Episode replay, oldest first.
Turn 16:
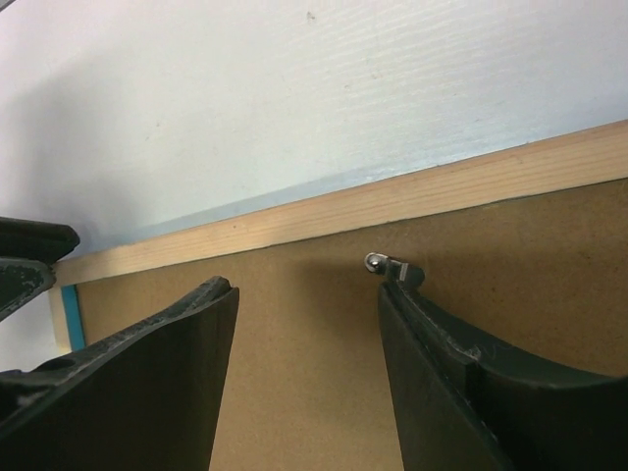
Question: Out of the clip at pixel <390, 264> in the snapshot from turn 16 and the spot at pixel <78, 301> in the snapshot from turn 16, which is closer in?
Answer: The clip at pixel <390, 264> in the snapshot from turn 16.

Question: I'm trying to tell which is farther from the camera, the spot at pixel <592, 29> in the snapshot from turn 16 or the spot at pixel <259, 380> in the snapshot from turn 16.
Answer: The spot at pixel <259, 380> in the snapshot from turn 16.

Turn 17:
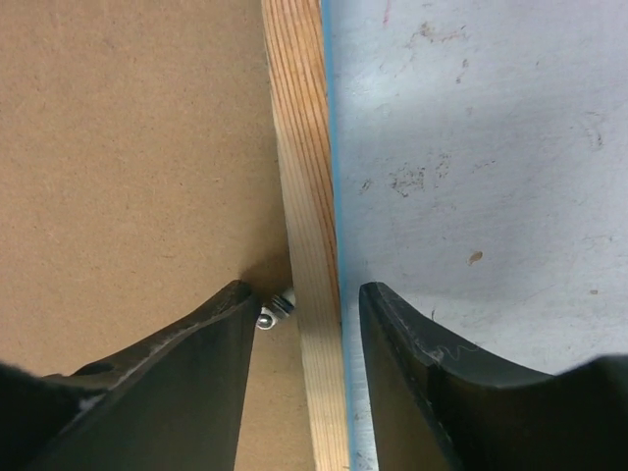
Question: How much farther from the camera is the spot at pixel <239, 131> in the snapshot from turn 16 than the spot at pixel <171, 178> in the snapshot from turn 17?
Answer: 54 mm.

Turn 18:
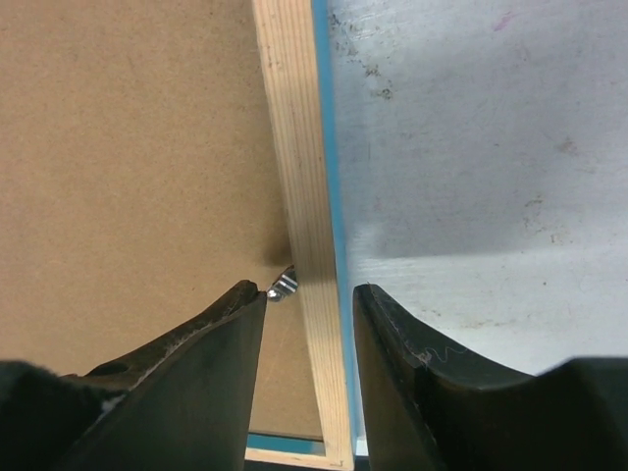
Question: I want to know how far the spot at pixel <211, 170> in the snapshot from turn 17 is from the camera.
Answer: 136 mm.

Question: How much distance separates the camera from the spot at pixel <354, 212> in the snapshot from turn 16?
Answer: 151 mm.

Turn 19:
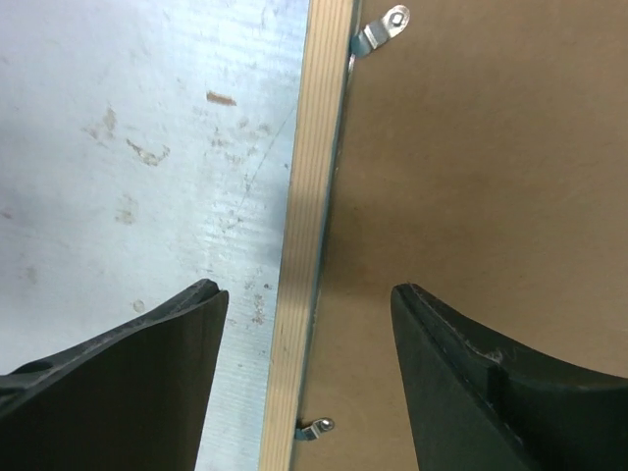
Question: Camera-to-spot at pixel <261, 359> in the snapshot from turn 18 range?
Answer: 201 mm.

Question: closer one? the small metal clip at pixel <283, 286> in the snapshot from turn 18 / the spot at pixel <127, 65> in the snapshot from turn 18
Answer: The spot at pixel <127, 65> in the snapshot from turn 18.

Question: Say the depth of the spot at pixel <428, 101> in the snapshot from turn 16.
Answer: 148 mm.

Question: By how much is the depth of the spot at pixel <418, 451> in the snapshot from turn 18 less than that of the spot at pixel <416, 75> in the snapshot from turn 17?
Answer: 64 mm.

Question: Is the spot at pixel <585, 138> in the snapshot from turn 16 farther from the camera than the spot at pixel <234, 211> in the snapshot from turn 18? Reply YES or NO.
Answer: NO.

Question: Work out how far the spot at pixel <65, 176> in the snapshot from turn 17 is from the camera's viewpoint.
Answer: 143 mm.

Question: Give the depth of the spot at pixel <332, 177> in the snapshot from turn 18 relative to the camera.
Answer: 130 mm.

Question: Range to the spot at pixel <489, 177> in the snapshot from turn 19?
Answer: 163 mm.

